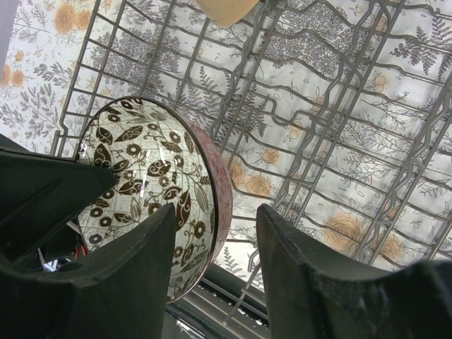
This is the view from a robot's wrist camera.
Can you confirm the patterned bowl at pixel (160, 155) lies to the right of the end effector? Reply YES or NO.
NO.
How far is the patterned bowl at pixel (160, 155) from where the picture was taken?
0.212 metres.
